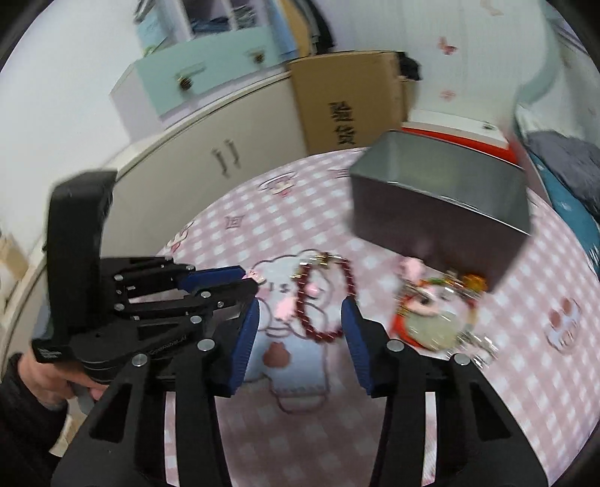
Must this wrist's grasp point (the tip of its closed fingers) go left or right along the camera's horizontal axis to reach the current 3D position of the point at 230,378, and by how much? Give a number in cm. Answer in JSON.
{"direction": "left", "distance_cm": 2.4}

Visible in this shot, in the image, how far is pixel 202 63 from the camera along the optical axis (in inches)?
23.74

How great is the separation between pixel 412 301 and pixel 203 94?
2.994 ft

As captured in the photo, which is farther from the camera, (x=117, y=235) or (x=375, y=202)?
(x=117, y=235)

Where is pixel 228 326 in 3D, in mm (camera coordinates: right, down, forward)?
(-31, 35, 92)

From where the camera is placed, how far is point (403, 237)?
0.167m

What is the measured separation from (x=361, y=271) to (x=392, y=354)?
0.112 m

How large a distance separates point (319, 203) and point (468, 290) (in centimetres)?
17.2

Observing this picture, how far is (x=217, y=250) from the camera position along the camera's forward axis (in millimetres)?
236

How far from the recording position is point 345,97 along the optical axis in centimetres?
82.6

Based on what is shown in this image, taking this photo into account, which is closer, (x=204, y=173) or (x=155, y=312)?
(x=155, y=312)

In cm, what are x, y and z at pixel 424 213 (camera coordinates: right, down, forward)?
(8.3, -2.0, 13.7)

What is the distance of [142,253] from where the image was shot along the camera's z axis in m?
0.579

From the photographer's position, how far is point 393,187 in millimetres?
141

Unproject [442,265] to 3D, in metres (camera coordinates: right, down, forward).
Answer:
(0.112, 0.016, 0.155)

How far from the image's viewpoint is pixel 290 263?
0.203 m

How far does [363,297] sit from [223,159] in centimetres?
74.5

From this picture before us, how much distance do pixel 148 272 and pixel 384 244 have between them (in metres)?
0.193

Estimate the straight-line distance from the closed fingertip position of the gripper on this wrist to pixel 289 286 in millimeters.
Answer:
59

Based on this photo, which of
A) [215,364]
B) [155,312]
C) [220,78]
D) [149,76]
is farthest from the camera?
[220,78]

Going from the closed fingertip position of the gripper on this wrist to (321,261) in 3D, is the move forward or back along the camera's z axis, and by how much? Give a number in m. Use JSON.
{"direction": "forward", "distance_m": 0.067}

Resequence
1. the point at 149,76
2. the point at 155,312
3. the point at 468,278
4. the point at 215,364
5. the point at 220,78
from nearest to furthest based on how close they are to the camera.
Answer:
1. the point at 215,364
2. the point at 155,312
3. the point at 468,278
4. the point at 149,76
5. the point at 220,78

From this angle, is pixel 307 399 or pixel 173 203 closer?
pixel 307 399

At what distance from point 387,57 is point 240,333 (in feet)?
3.443

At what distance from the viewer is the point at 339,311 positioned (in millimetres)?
163

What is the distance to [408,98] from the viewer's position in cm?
102.0

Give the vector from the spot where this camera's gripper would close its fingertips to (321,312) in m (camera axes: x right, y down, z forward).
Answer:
(0.015, 0.014, 0.036)
